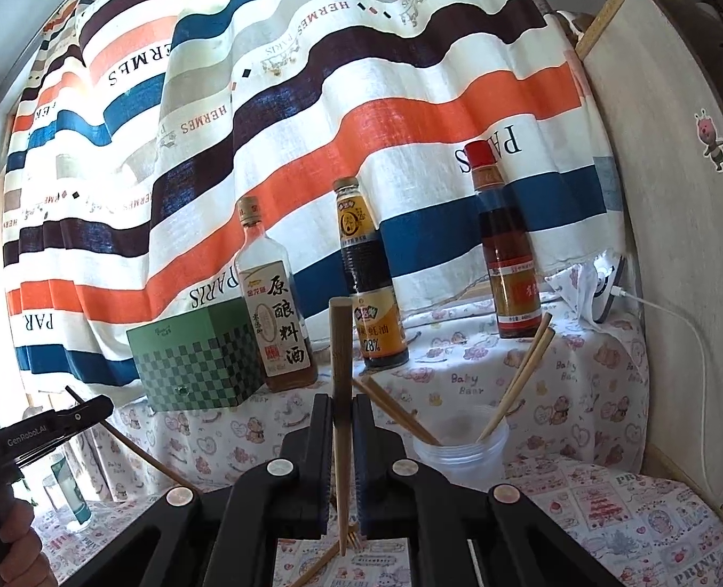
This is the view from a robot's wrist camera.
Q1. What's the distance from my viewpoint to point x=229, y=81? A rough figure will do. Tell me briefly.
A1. Around 437 millimetres.

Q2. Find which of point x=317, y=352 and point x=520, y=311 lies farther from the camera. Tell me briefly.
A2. Point x=317, y=352 is more distant.

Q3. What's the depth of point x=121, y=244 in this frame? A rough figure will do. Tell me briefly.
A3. It's about 502 millimetres away.

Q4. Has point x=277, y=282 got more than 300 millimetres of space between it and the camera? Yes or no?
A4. yes

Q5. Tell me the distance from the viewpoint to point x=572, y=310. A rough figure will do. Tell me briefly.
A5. Somewhere near 405 millimetres.

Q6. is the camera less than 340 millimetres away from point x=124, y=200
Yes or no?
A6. no

